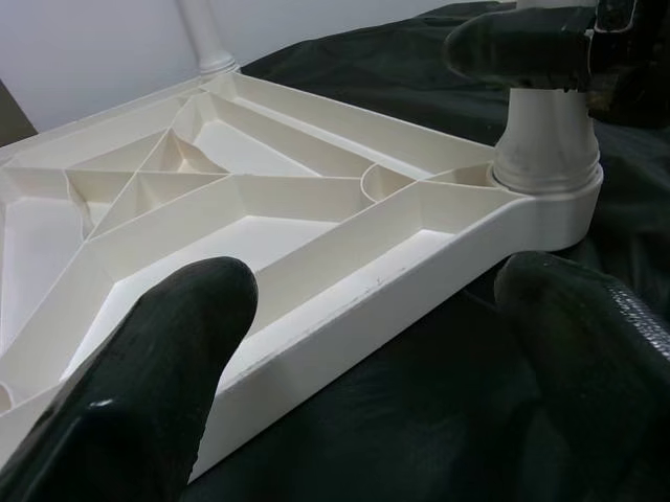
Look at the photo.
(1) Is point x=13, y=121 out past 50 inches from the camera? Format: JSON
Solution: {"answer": false}
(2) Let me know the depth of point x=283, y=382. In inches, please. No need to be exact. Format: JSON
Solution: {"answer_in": 6}
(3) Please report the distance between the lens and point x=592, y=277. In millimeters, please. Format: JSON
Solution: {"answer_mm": 75}
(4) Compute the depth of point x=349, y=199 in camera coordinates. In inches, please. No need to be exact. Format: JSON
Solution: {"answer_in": 10}
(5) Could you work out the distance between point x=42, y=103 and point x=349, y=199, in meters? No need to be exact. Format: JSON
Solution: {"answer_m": 0.50}
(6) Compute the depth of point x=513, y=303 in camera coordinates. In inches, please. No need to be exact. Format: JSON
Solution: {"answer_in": 4}
